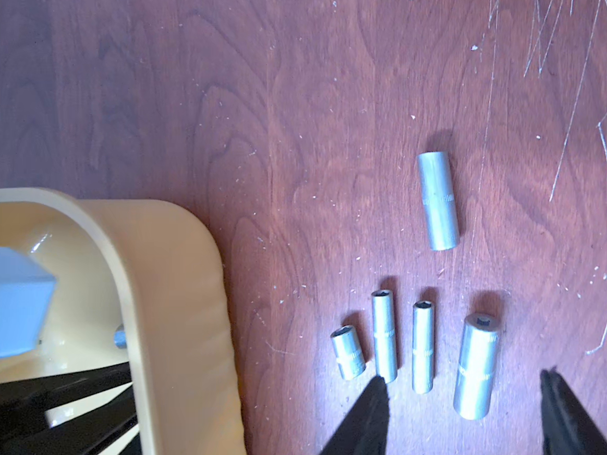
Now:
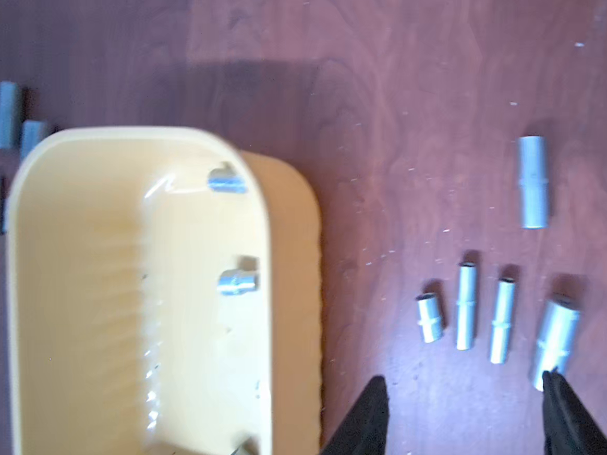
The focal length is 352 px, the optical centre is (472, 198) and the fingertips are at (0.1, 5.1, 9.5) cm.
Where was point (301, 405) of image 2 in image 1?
out of view
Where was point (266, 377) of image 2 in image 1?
[151, 439]
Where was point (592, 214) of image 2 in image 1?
[505, 226]
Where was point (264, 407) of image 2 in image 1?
out of view
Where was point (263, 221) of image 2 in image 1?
[125, 283]
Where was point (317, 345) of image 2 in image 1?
[233, 393]
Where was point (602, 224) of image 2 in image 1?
[516, 236]
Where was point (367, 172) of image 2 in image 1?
[268, 204]
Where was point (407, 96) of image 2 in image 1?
[301, 118]
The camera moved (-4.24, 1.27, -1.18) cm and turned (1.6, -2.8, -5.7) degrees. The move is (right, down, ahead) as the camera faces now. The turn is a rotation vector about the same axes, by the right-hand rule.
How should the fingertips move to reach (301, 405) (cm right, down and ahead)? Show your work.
Same point in image 1: out of view, so can't triangulate
Estimated depth ~ 20.3 cm
Right of the camera ~ -9.8 cm
Down from the camera ~ 11.2 cm
Offset = (right, down, depth) - fingertips = (-9.8, 11.2, 20.3) - (0.1, 5.1, 9.5) = (-9.9, 6.1, 10.8) cm
Would the fingertips close on that exact spot? no
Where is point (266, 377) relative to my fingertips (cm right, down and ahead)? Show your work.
Same point in image 1: (151, 439)
Lens distortion: small
Without the rotation = (151, 439) rotated by (-1.6, 2.8, 5.7) degrees = (154, 411)
Parallax in x = 154 - 266 = -112 px
Pixels from centre = 154 - 472 = -318 px
Depth = (focal length * move right - pixels from centre * move ahead) / parallax = (352 * (-4.24) - (-318) * (-1.18)) / (-112) = (-1492.48 - 375.24) / (-112) = -1867.72 / (-112) = 16.7 cm
Right of the camera ~ -9.8 cm
Down from the camera ~ 7.9 cm
Offset = (right, down, depth) - fingertips = (-9.8, 7.9, 16.7) - (0.1, 5.1, 9.5) = (-9.9, 2.8, 7.2) cm
Would the fingertips close on that exact spot? no
